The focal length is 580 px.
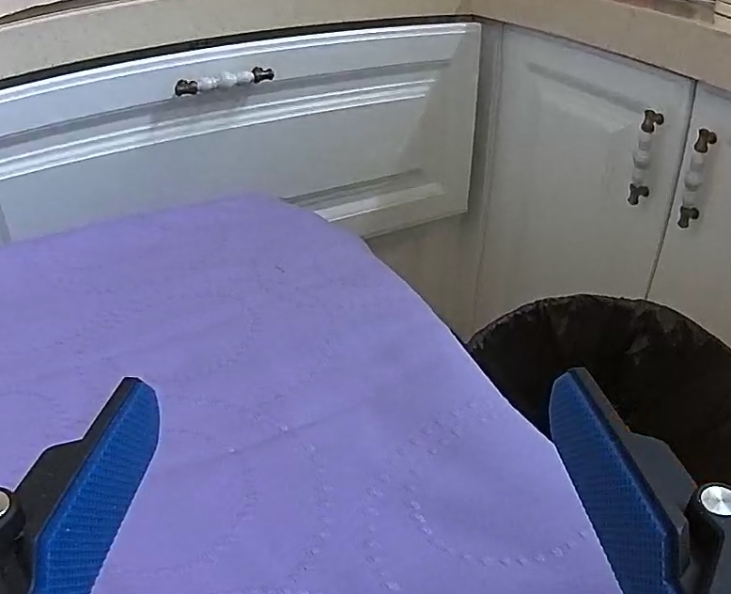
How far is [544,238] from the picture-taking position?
2.762 feet

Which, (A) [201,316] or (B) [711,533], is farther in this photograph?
(A) [201,316]

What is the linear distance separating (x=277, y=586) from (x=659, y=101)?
24.60 inches

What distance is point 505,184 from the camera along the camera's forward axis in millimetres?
882

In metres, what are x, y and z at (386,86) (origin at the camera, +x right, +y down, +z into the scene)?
(0.030, -0.286, 0.751)

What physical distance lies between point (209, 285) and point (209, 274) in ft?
0.042

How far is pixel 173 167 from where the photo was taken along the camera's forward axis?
2.184ft

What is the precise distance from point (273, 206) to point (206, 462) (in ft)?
0.943

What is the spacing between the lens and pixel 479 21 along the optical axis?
2.576 ft

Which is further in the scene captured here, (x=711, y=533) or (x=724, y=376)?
(x=724, y=376)

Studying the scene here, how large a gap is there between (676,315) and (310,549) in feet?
1.330

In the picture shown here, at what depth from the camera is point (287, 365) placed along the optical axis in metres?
0.336

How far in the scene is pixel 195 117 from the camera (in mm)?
645

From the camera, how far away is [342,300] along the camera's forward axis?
38.9cm

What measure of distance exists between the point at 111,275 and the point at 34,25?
35.6cm

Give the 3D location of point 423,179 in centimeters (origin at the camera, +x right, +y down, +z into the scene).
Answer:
(8.9, -18.0, 86.8)

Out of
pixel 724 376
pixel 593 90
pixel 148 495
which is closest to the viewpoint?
pixel 148 495

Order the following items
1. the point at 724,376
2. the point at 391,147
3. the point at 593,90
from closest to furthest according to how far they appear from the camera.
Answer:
the point at 724,376 → the point at 593,90 → the point at 391,147

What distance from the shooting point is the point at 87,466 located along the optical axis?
0.086 metres

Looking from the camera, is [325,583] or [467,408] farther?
[467,408]

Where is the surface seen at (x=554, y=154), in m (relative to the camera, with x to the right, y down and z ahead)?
(0.270, -0.197, 0.768)

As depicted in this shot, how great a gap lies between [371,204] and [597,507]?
30.40 inches

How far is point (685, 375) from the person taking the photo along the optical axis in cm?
47.3
